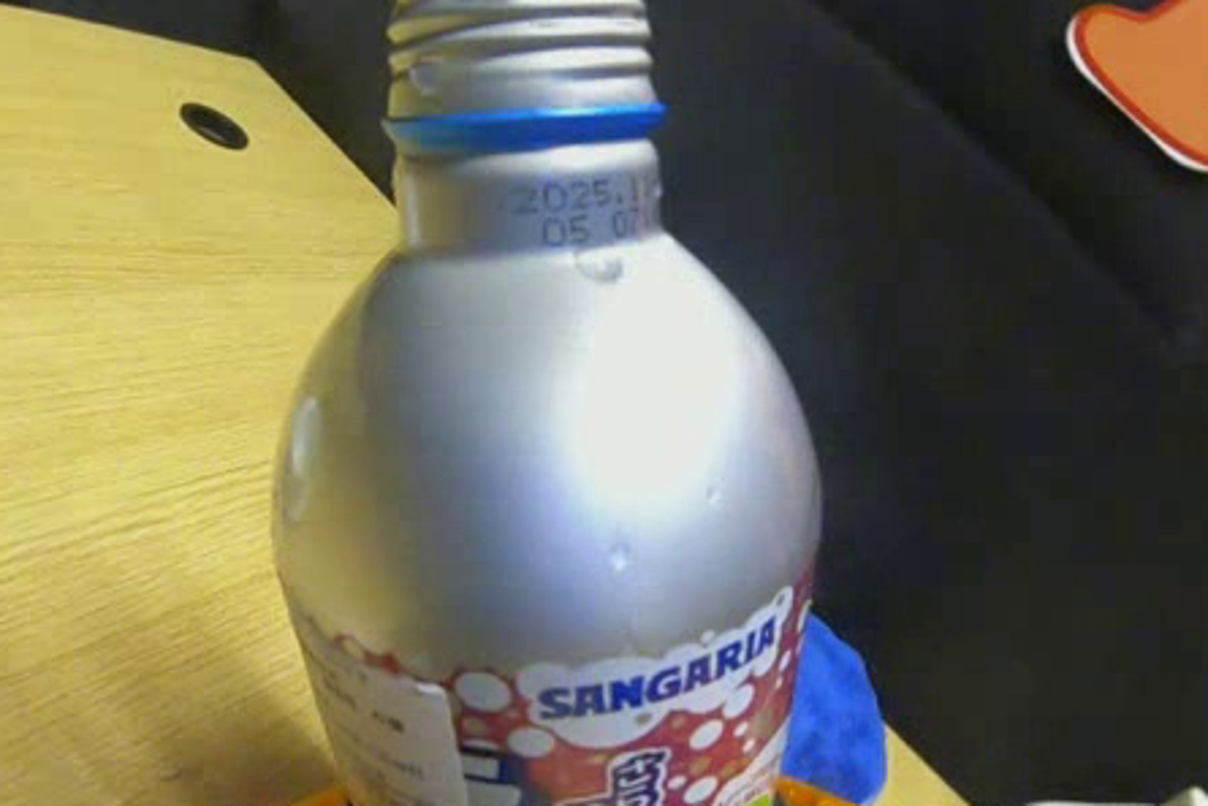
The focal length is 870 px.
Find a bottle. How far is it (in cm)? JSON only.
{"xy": [544, 481], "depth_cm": 7.3}
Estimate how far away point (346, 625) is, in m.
0.079
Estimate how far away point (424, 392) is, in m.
0.077
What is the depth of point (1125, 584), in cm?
41.8
